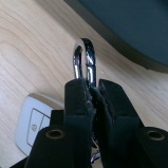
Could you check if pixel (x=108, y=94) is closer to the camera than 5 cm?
No
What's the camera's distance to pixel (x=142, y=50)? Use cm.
Around 17.4 cm
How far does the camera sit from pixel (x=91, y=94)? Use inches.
Around 4.2 in
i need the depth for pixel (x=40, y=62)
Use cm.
Around 17.3 cm
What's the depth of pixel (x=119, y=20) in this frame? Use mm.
Around 174 mm
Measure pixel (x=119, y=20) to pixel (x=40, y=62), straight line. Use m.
Around 0.067 m
